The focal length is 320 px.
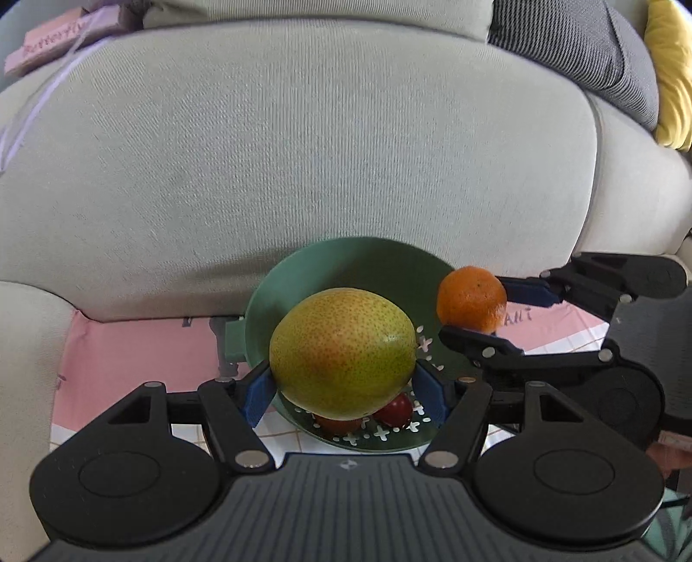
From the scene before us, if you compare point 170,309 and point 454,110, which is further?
point 170,309

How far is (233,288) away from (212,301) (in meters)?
0.029

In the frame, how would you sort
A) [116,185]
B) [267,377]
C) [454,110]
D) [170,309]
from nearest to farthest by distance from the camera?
[267,377]
[116,185]
[454,110]
[170,309]

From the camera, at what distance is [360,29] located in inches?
9.64

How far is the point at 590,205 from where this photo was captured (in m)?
0.414

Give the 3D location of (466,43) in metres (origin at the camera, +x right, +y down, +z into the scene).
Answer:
(0.138, -0.285, 0.281)

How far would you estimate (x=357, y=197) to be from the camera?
0.305m

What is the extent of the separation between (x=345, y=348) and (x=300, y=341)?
1.8 centimetres

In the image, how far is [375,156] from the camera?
289 mm

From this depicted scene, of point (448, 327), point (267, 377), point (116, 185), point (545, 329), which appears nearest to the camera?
point (267, 377)

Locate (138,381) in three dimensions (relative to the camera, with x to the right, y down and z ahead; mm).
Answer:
(-209, 95, 263)

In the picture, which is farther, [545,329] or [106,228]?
[545,329]

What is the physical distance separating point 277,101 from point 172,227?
0.493 feet

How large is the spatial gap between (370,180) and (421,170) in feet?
0.182

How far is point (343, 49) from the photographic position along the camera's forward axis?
0.789 ft

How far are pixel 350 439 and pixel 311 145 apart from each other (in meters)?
0.255

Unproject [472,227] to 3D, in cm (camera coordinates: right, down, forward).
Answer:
(14.7, -7.0, 36.2)

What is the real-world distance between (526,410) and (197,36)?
0.354 metres

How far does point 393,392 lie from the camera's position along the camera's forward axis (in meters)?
0.128

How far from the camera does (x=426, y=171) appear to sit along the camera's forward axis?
31.0cm

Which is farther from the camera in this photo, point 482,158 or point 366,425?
point 482,158

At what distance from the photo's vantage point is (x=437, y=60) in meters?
0.265

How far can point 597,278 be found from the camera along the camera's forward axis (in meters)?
0.151
